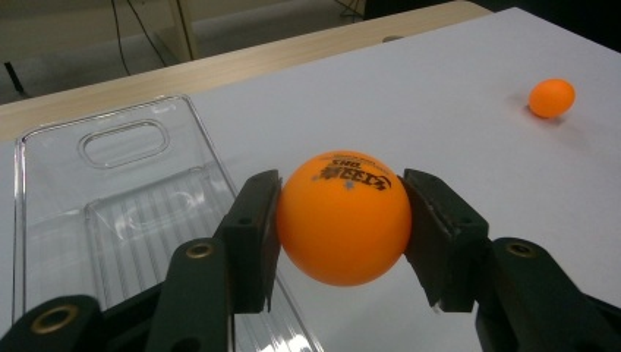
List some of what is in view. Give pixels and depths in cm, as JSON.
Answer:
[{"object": "loose ball", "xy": [551, 97], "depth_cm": 32.8}, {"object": "held ball", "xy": [341, 217], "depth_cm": 7.3}, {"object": "bin", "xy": [117, 191], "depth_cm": 25.4}]

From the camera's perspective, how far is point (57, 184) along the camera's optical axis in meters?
0.223

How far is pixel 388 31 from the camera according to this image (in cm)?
50.7

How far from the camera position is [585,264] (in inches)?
9.32

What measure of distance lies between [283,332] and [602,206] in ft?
0.953

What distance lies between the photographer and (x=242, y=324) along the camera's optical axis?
0.645ft

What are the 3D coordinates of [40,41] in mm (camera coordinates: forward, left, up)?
(1108, 950, 471)

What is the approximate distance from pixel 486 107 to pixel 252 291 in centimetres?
36.9

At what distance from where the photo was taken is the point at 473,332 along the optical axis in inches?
7.90

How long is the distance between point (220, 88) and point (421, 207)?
320 mm

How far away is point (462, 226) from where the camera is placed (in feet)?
0.209

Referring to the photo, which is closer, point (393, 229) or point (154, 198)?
point (393, 229)

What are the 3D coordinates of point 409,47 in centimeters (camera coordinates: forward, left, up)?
(43.3, -13.5, 17.6)

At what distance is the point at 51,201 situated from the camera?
9.18 inches

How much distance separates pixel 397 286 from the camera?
0.714 feet

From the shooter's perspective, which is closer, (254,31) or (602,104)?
(602,104)

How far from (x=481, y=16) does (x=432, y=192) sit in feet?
2.079

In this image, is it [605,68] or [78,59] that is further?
[78,59]
